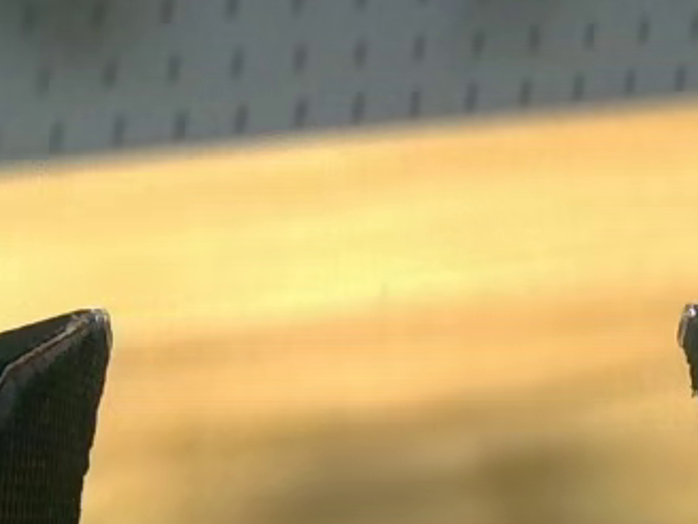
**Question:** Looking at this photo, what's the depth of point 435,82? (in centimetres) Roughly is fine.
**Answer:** 37

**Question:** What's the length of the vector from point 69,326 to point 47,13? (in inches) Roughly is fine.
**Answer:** 10

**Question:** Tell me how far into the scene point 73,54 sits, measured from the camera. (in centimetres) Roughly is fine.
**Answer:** 33

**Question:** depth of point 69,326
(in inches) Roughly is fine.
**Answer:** 4

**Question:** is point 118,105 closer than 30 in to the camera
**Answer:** Yes.

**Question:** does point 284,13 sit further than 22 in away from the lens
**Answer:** No.

